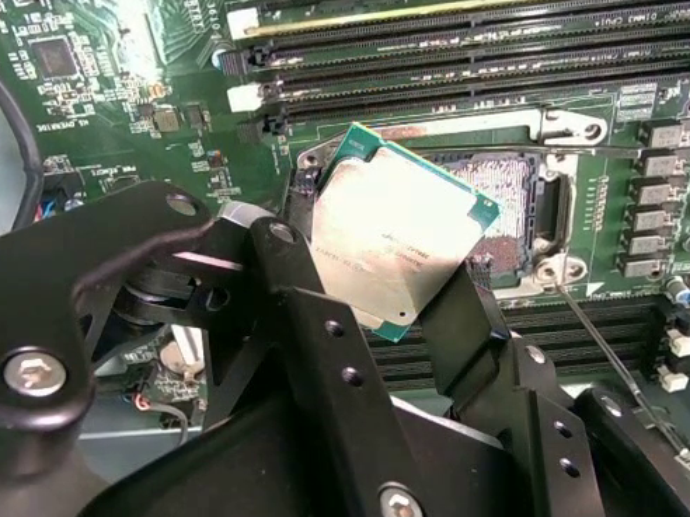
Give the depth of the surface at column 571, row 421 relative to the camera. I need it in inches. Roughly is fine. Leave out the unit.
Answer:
4
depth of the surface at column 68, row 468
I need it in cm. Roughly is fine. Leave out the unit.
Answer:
6
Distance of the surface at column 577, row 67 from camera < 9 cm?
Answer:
No.
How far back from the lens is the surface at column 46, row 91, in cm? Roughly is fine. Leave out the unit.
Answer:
18
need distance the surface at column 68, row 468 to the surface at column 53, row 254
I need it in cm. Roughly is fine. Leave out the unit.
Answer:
3
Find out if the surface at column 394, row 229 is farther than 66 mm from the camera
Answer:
Yes.
